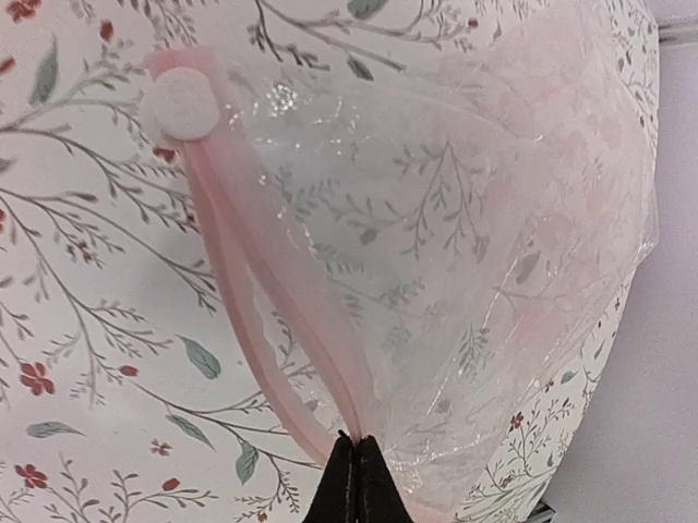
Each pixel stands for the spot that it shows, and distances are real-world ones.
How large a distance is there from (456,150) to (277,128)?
0.334ft

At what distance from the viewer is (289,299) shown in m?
0.17

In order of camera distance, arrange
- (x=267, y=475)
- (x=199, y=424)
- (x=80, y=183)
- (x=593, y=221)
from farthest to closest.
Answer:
(x=593, y=221) > (x=267, y=475) > (x=199, y=424) > (x=80, y=183)

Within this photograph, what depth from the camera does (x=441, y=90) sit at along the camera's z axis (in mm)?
188

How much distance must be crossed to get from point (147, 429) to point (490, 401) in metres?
0.23

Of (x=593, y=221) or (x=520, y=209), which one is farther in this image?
(x=593, y=221)

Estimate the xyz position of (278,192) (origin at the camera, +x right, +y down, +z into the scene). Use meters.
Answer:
(-0.032, -0.029, 0.160)

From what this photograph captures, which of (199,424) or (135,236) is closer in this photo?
(135,236)

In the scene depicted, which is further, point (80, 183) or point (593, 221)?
point (593, 221)

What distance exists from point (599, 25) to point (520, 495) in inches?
19.10

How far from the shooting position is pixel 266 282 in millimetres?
163

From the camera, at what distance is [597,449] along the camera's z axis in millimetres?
352

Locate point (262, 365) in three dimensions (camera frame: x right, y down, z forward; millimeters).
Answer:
(-42, 50, 168)

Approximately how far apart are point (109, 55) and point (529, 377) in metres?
0.34

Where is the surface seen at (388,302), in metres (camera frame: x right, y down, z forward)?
(0.020, 0.022, 0.194)

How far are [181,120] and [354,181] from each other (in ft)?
0.28

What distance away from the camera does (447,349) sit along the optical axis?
0.716ft

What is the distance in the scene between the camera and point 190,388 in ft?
0.51

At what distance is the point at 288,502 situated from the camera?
18.7cm

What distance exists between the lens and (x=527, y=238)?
0.24m

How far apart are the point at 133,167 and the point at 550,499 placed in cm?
57.9

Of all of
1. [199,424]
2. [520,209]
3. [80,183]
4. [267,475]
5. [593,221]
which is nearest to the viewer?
[80,183]

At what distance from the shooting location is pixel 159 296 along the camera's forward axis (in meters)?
0.14
